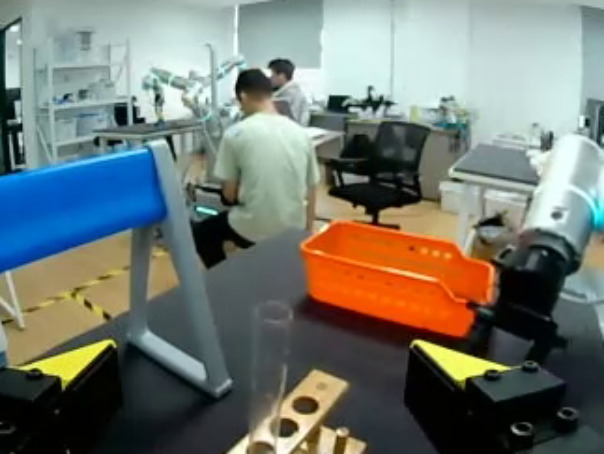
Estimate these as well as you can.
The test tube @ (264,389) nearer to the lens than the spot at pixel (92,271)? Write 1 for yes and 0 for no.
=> 1
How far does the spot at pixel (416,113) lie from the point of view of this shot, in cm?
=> approx. 386.3 centimeters
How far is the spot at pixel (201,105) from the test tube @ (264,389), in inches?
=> approx. 111.6 inches
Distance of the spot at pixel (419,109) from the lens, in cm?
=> approx. 389.1 centimeters
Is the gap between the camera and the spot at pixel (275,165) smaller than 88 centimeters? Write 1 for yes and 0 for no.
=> 0
